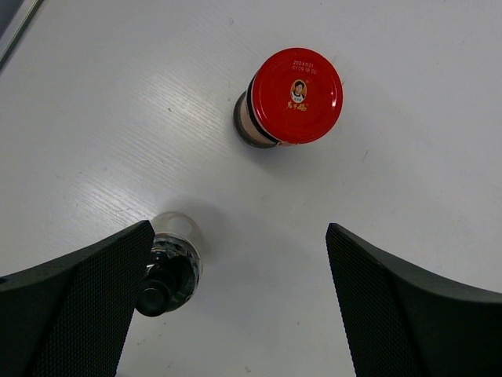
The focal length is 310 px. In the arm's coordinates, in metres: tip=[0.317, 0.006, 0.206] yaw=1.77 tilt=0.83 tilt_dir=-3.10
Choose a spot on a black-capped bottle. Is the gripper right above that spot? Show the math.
Black-capped bottle: at (169, 272)
Going straight down, the gripper lands at: (215, 194)
Offset right in the picture ≈ -0.040 m
Offset up in the picture ≈ -0.047 m
Picture right, in the arm's axes = (cos(yaw), sin(yaw)) = (cos(1.77), sin(1.77)) = (-0.198, 0.980)
Picture up, in the arm's axes = (-sin(yaw), cos(yaw)) = (-0.980, -0.198)
Move = offset right × picture right + offset up × picture up = -0.040 × (-0.198, 0.980) + (-0.047) × (-0.980, -0.198) = (0.054, -0.030) m
Target = tip + move = (0.317, 0.006) + (0.054, -0.030) = (0.371, -0.024) m
Distance to move = √(0.054² + (-0.030)²) = 0.062 m
Lined up (within 0.02 m)? 0.062 ≥ 0.02, so no
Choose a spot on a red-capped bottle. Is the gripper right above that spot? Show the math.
Red-capped bottle: at (294, 98)
Going straight down, the gripper lands at: (215, 194)
Offset right in the picture ≈ 0.047 m
Offset up in the picture ≈ 0.077 m
Picture right, in the arm's axes = (cos(yaw), sin(yaw)) = (cos(1.77), sin(1.77)) = (-0.198, 0.980)
Picture up, in the arm's axes = (-sin(yaw), cos(yaw)) = (-0.980, -0.198)
Move = offset right × picture right + offset up × picture up = 0.047 × (-0.198, 0.980) + 0.077 × (-0.980, -0.198) = (-0.085, 0.031) m
Target = tip + move = (0.317, 0.006) + (-0.085, 0.031) = (0.232, 0.037) m
Distance to move = √((-0.085)² + 0.031²) = 0.090 m
Lined up (within 0.02 m)? 0.090 ≥ 0.02, so no
